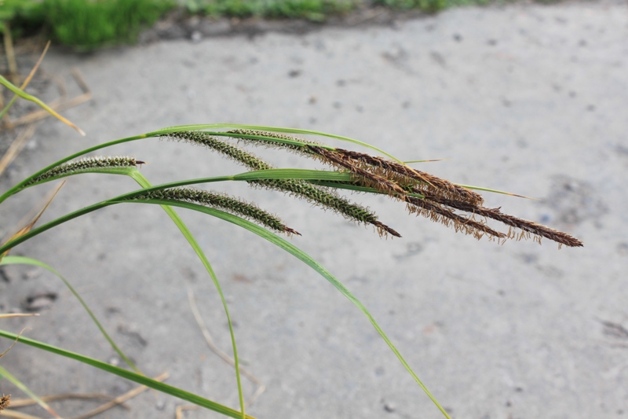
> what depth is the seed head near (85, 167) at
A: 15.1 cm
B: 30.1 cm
B
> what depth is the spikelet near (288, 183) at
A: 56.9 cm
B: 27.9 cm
B
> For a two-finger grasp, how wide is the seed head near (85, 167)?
0.5 cm
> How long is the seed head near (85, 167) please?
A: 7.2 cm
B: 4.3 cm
B
